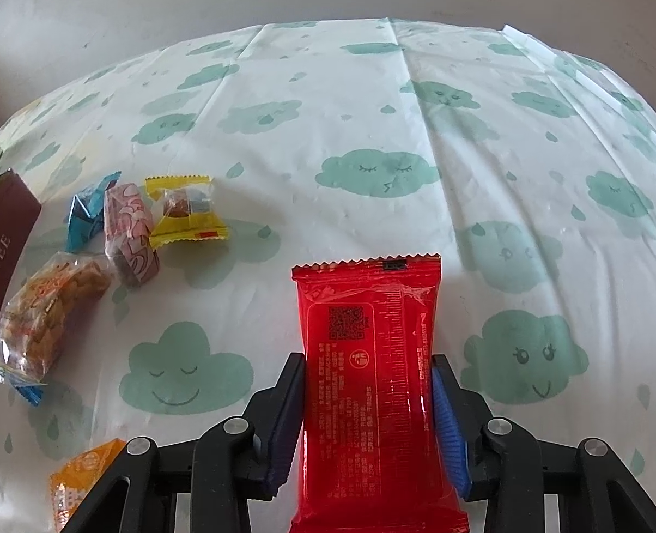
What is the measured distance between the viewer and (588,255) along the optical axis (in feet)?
0.49

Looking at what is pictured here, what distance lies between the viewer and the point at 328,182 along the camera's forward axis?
0.19 meters

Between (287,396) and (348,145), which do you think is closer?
(287,396)

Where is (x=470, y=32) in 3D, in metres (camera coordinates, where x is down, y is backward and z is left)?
(-0.329, -0.352, -0.186)

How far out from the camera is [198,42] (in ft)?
1.28

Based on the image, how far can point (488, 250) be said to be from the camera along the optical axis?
6.14 inches

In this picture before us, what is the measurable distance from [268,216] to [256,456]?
0.13m

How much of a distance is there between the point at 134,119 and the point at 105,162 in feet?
0.22

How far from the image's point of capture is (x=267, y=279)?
158mm

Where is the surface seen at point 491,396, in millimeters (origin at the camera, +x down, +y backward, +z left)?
(53, -118, -66)

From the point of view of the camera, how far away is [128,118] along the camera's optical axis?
0.28m

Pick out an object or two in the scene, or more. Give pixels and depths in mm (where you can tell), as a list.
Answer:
- biscuit bag (46, 314)
- red snack packet (370, 397): 103 mm

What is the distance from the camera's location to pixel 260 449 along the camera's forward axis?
72 mm

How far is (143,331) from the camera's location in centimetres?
14.8

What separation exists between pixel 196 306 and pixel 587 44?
138.6cm

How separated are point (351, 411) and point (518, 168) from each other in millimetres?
184

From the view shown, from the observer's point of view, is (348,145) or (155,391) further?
(348,145)

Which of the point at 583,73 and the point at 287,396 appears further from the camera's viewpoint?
the point at 583,73
